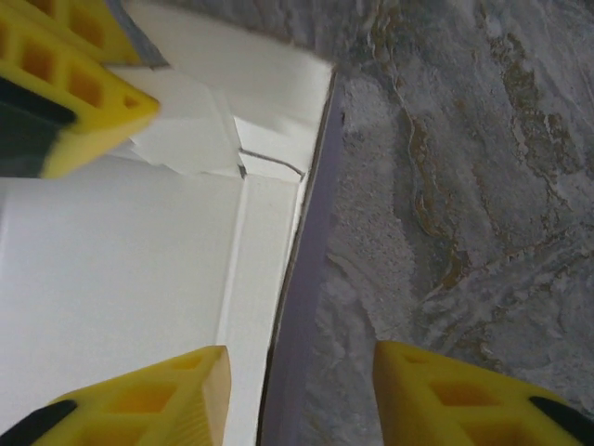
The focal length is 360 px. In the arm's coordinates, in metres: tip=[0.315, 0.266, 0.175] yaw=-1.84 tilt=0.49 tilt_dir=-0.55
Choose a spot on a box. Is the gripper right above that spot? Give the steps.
Box: pixel (178, 245)
Going straight down, the gripper lands at: (268, 281)
Offset right in the image ≈ -0.058 m
Offset up in the image ≈ 0.026 m
Image right, in the arm's axes = (cos(yaw), sin(yaw)) = (cos(-1.84), sin(-1.84)) = (-0.266, -0.964)
Image up, in the arm's axes = (-sin(yaw), cos(yaw)) = (0.964, -0.266)
Move = offset right × image right + offset up × image up = -0.058 × (-0.266, -0.964) + 0.026 × (0.964, -0.266) = (0.040, 0.049) m
Goal = tip + move = (0.315, 0.266) + (0.040, 0.049) = (0.355, 0.315) m
Length of the move = √(0.040² + 0.049²) = 0.063 m
Lined up (within 0.02 m)? 0.063 ≥ 0.02, so no
